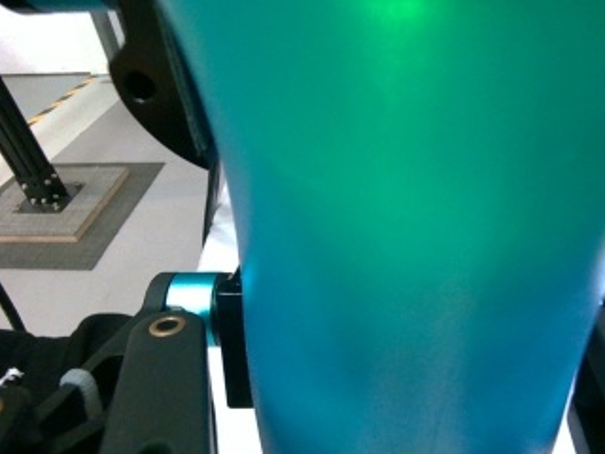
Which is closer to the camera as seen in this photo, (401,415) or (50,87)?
(401,415)

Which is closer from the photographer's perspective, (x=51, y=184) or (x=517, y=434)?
(x=517, y=434)

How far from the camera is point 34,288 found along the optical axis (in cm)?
126.0

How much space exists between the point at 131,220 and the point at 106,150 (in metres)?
0.636

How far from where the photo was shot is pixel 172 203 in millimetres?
1560

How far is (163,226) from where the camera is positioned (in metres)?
1.453

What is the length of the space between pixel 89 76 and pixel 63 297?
86.72 inches

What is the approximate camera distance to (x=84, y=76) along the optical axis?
114.53 inches

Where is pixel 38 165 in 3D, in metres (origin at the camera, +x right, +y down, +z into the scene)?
(-0.905, -0.212, 1.466)

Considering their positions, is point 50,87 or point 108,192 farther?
point 50,87

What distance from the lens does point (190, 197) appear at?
1.573 m

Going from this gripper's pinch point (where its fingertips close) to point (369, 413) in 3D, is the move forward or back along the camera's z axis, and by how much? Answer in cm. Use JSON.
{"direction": "back", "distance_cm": 4.8}

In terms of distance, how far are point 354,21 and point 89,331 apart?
0.373 meters

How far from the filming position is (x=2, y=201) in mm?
1605

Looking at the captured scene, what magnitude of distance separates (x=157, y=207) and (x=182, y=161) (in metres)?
0.336

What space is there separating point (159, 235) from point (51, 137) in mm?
1139

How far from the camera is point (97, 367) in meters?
0.074

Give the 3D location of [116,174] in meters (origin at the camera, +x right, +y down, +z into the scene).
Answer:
(-0.743, -0.208, 1.692)

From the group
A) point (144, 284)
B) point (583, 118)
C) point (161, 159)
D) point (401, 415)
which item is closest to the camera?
point (583, 118)

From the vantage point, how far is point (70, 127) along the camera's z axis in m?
2.193

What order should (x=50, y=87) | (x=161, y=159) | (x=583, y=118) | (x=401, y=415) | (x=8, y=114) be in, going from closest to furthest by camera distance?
1. (x=583, y=118)
2. (x=401, y=415)
3. (x=8, y=114)
4. (x=161, y=159)
5. (x=50, y=87)

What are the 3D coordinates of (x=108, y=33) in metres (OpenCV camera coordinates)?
(-1.273, -1.279, 2.778)

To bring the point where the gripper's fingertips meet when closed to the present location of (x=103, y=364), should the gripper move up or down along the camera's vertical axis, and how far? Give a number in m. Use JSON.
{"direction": "down", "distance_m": 0.018}

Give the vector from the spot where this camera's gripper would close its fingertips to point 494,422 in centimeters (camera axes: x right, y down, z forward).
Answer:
(1.5, 2.5, -4.8)

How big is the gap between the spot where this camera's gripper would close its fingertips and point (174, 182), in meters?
1.654

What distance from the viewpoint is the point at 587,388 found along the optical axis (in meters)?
0.069
